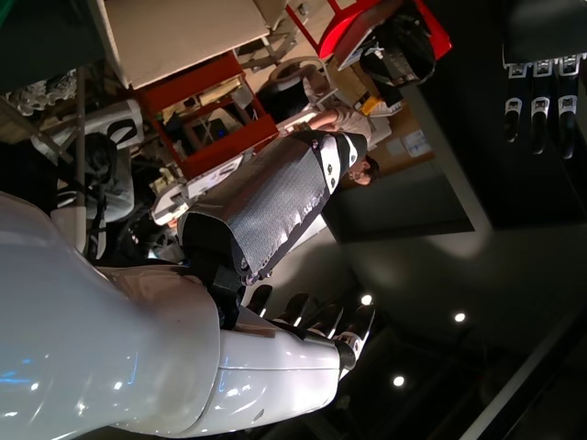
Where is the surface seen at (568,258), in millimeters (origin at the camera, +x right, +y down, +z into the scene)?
(2148, 283, 2844)

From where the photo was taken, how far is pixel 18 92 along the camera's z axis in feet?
4.826

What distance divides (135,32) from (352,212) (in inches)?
218.61

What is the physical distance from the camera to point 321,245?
18.391 feet

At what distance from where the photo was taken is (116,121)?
1.338 meters

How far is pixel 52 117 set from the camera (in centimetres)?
171.6

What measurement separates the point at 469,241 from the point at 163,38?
3.768m

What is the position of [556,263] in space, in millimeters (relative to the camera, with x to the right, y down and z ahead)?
(2126, 330, 2944)

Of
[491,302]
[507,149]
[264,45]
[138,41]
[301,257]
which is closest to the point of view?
[138,41]

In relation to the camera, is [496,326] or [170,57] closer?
[170,57]

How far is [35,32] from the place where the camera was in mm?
356

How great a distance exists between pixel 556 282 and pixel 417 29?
2.570 meters

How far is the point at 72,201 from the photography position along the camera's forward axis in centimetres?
124.3

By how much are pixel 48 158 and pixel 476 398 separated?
4054 mm

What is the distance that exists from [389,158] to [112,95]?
135.33 inches

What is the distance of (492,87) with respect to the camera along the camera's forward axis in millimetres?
2822

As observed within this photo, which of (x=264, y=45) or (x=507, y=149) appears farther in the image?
(x=507, y=149)

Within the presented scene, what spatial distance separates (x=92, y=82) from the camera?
1.723 m

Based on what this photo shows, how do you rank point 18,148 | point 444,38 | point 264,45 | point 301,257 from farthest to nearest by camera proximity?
1. point 301,257
2. point 264,45
3. point 444,38
4. point 18,148

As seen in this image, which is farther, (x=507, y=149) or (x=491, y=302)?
(x=491, y=302)

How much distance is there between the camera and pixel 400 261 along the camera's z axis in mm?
4811

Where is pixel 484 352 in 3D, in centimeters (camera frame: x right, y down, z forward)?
(212.0, 145.5, 405.7)

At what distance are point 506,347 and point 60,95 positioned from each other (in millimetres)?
4467
